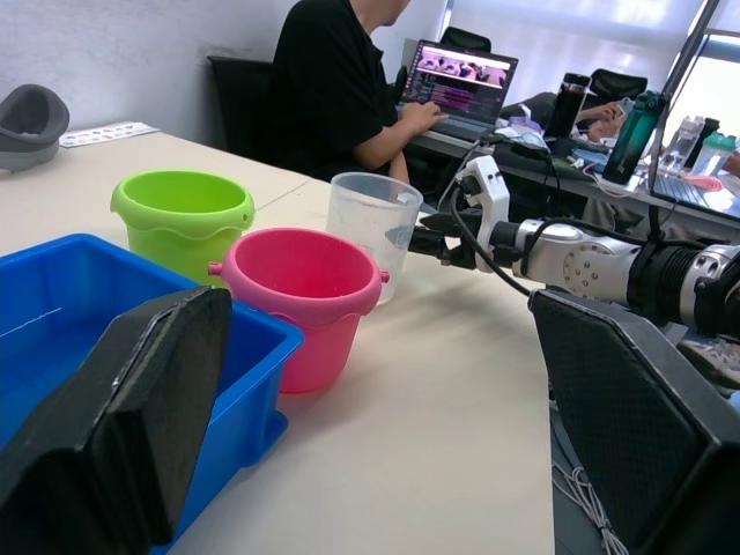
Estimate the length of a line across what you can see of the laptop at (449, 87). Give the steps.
Real size: about 32.5 cm
Endpoints: (409, 75), (503, 103)
Size in the image = sqrt((503 - 409)^2 + (103 - 75)^2) = 98 px
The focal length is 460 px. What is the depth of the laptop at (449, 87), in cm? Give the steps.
Depth = focal length * real size / size in the image = 460 * 32.5 / 98 = 152.6 cm
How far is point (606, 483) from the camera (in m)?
0.07
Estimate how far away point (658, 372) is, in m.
0.06
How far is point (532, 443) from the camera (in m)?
0.35
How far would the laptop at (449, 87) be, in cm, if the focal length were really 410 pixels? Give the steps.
Depth = focal length * real size / size in the image = 410 * 32.5 / 98 = 136.0 cm
